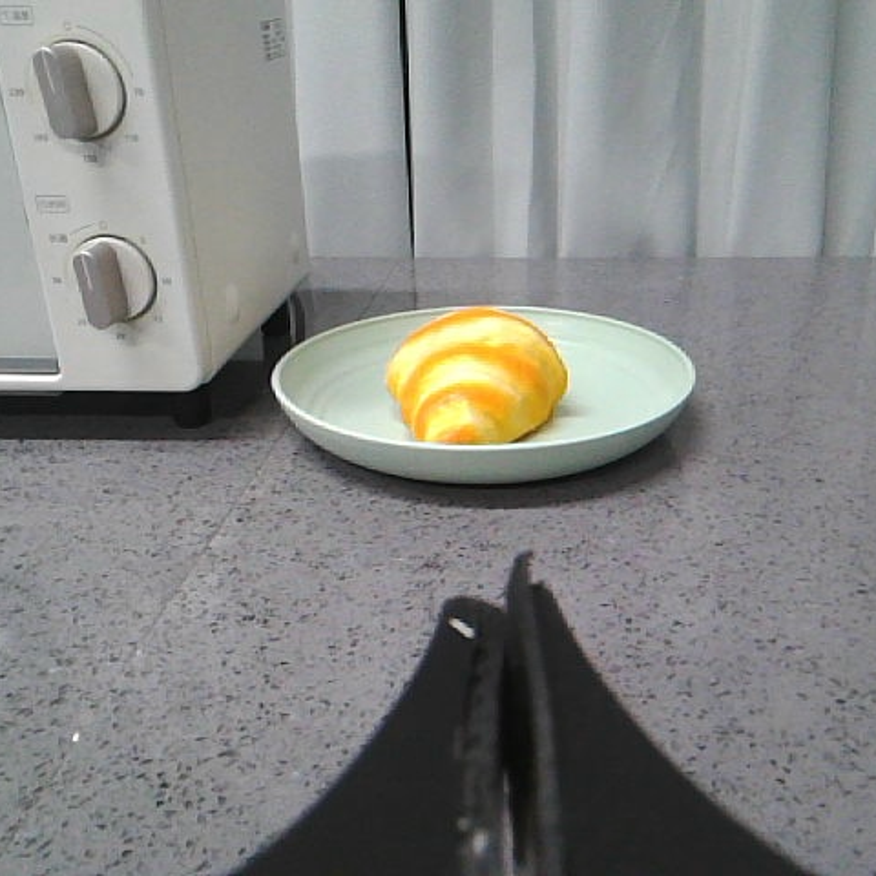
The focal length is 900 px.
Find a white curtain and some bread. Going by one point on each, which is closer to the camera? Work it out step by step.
White curtain: pixel (674, 130), depth ≈ 71.5 cm
Bread: pixel (475, 375), depth ≈ 38.0 cm
Comparison: 38.0 < 71.5
Closer to the camera: bread
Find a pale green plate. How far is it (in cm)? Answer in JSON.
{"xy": [636, 375], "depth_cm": 45.9}
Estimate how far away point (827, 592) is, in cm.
29.8
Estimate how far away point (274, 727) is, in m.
0.243
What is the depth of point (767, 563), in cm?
31.5
